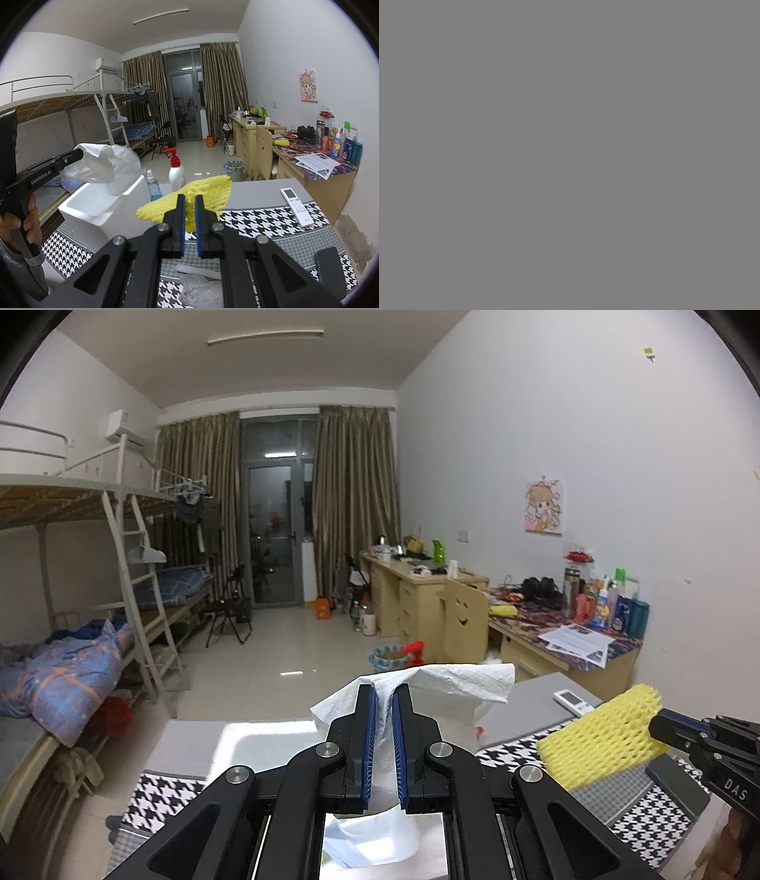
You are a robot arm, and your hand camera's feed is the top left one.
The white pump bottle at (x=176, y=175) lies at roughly 39.5 cm from the camera.
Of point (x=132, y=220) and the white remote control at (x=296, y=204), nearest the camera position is point (x=132, y=220).
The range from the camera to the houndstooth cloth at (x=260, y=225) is 33.4 cm.
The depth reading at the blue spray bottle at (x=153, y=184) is 45.8 cm.
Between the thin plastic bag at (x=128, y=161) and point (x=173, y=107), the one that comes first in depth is the thin plastic bag at (x=128, y=161).
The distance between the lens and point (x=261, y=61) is 183.9 cm.
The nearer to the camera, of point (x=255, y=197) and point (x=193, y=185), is point (x=193, y=185).
